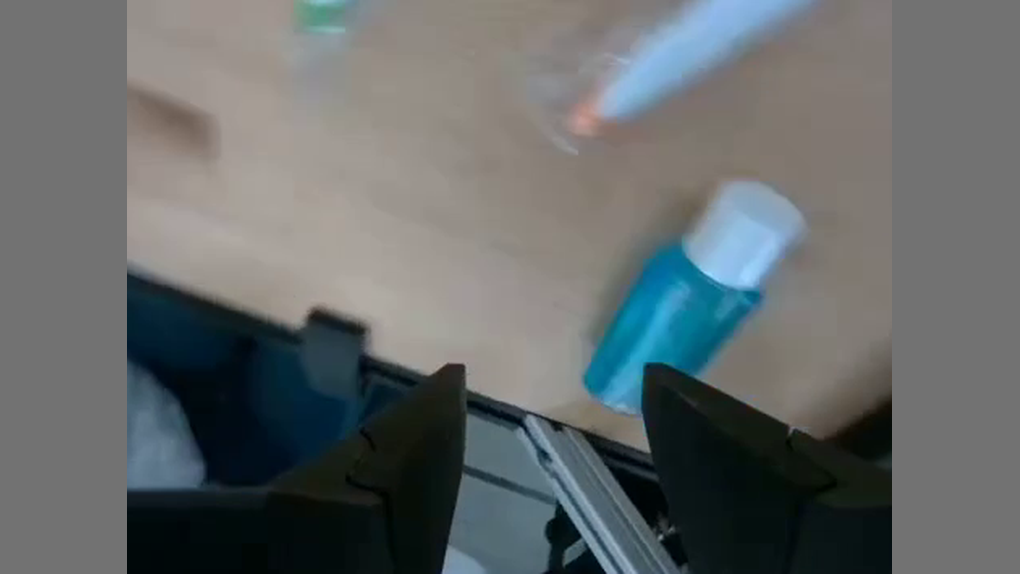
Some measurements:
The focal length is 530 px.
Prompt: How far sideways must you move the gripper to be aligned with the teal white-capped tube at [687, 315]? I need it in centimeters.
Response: My estimate is 4.9 centimetres right.

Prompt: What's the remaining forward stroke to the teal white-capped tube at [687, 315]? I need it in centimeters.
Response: About 6.1 centimetres.

